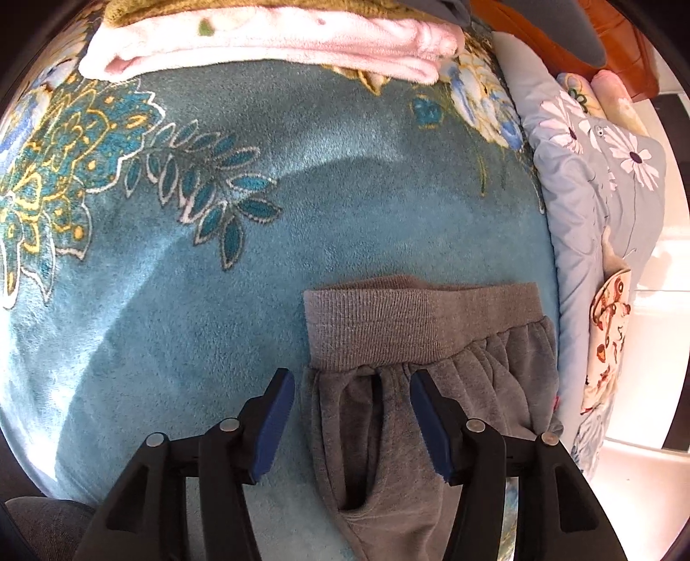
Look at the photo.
As far as I can tell, the point at (554, 352) is 22 cm from the camera.
Between the grey sweatpants at (388, 389) and the teal floral blanket at (207, 276), the one that lies farther from the camera is the grey sweatpants.
The camera sees the point at (296, 285) at a depth of 15 cm.
The 3D distance between the point at (396, 181) and the grey sweatpants at (388, 389) comes to 14 cm.
Of the point at (141, 353) and the point at (396, 181), the more remote from the camera is the point at (396, 181).
From where the picture was taken, the point at (208, 297) is about 12 cm away.
The camera is separated from the point at (456, 420) by 8 cm.
